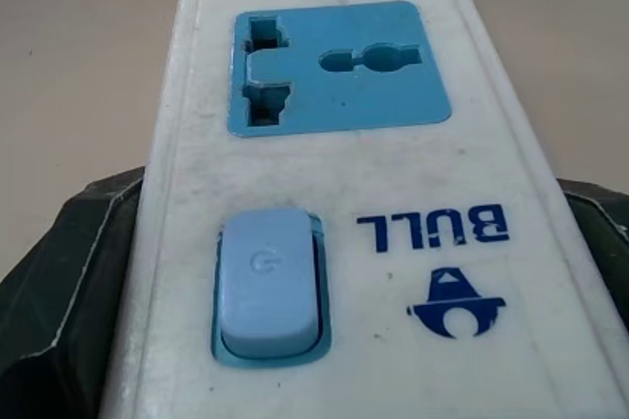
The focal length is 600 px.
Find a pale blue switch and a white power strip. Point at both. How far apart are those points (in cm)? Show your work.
Pale blue switch: at (267, 281), depth ~ 6.4 cm
White power strip: at (329, 148), depth ~ 8.0 cm
Gap across the image ~ 1.6 cm
Depth gap = 8.0 - 6.4 = 1.6 cm
Distance = sqrt(gap across the image**2 + depth gap**2) = sqrt(1.6**2 + 1.6**2) = 2.3 cm
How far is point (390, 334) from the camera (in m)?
0.064
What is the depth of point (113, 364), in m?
0.064
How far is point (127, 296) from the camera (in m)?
0.069
